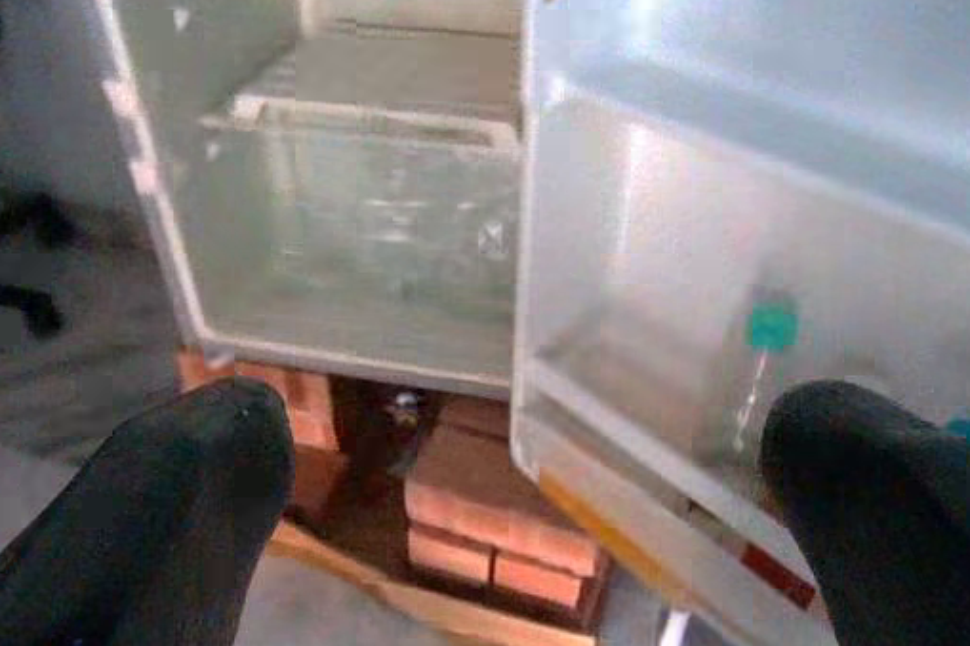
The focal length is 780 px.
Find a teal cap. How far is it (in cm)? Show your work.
Position in the image: (772, 326)
Endpoints: (747, 327), (797, 327)
Size in pixels = 797 - 747 = 50 px
Real size ≈ 2.8 cm
Depth = focal length × real size / size in pixels = 780 × 2.8 / 50 = 43.7 cm
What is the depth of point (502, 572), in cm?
81.0
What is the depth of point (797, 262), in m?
0.461
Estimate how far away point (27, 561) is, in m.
0.062
